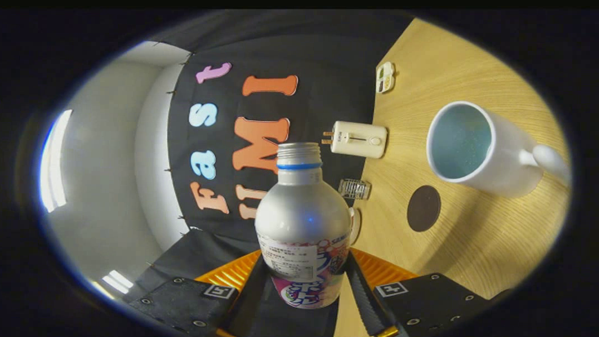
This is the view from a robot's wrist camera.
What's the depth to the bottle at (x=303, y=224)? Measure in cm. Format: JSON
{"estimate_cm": 9.1}
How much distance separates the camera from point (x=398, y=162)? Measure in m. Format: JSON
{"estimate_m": 0.298}
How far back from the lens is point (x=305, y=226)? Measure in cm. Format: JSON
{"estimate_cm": 9.0}
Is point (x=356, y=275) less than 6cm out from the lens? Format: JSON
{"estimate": false}
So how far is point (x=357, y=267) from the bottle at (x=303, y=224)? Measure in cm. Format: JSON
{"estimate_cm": 5.4}
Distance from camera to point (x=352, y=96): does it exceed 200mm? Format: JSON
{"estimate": true}
